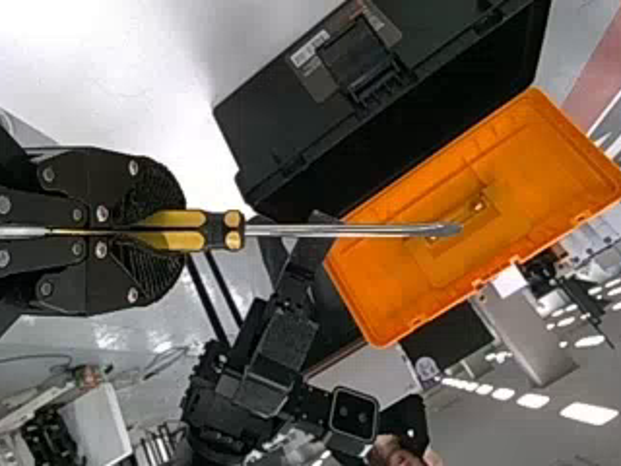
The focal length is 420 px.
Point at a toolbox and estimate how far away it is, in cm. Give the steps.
Location: (521, 179)
Endpoints: (343, 295), (585, 137)
Span in the image = √((585 − 343)² + (295 − 137)²) = 289 px
Physical span ≈ 35.6 cm
Distance from the camera = focal length × physical span / span in the image = 420 × 35.6 / 289 = 51.7 cm
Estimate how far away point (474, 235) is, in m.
0.542
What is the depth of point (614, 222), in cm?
824.4
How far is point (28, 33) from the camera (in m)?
0.337
